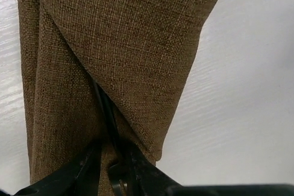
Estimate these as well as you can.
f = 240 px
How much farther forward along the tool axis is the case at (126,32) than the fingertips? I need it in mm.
14 mm.

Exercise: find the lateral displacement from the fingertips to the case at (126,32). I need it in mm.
8 mm to the right.

